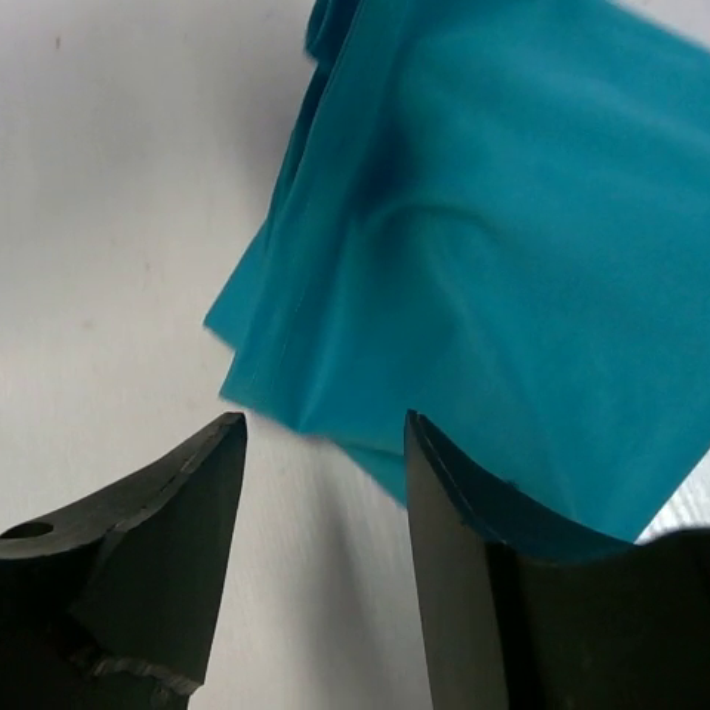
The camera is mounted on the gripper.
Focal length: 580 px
Q1. Would the teal soft fabric t-shirt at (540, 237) remain out ahead of the end effector after it moves 20 cm forward?
Options: Yes | No
A1. No

Q2. how far left-right is the teal soft fabric t-shirt relative to the hand
Options: right: 7.2 cm | left: 7.2 cm
A2. right: 7.2 cm

